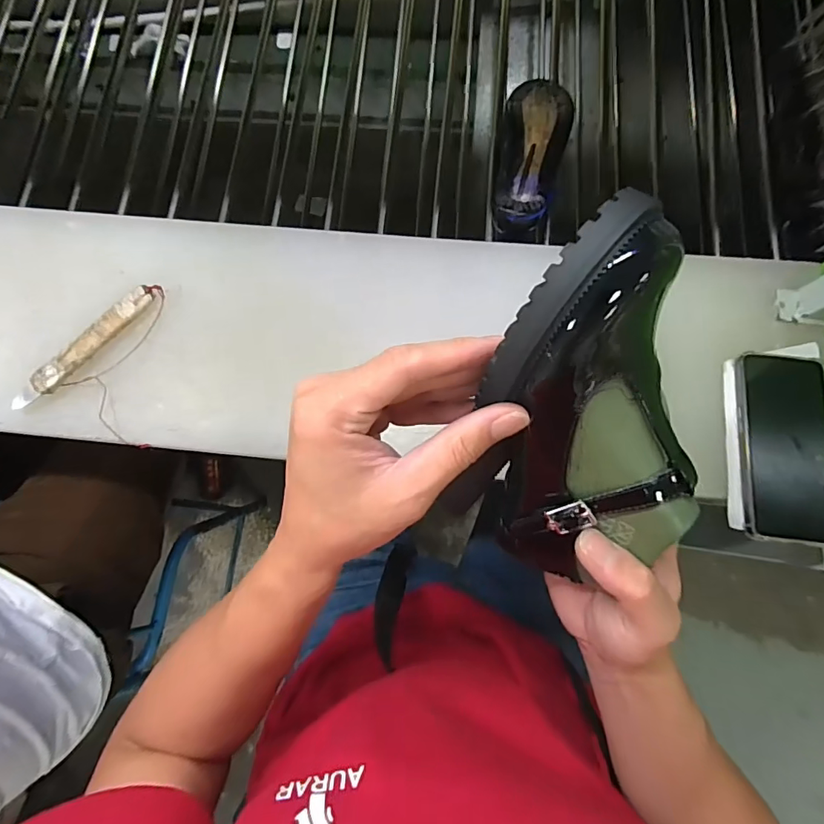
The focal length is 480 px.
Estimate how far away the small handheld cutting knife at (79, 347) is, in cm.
47.9
